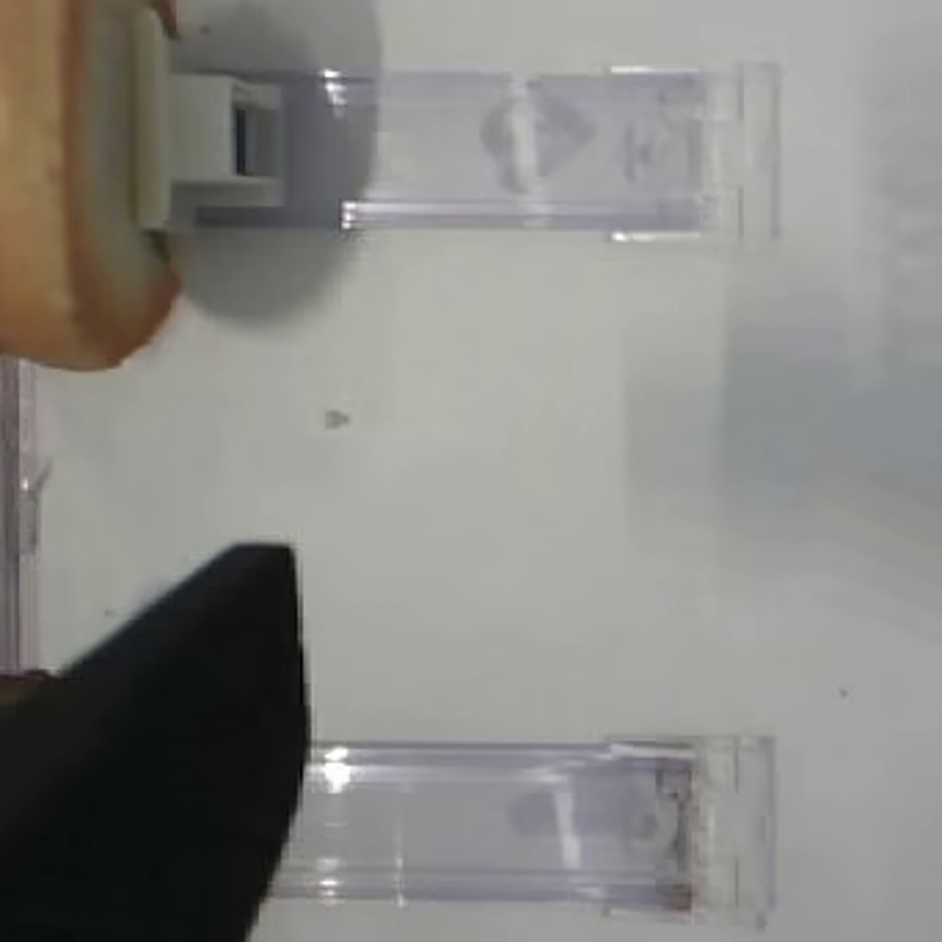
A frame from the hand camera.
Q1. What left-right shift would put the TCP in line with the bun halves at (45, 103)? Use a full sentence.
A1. The sideways correction needed to align the end effector with the bun halves at (45, 103) is 9.1 cm to the left.

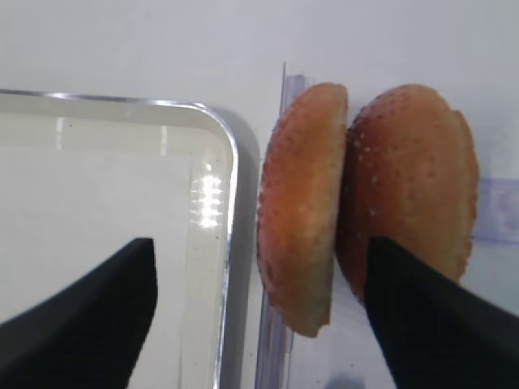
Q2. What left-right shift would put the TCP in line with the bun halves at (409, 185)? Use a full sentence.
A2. The sideways correction needed to align the end effector with the bun halves at (409, 185) is 4.6 cm to the right.

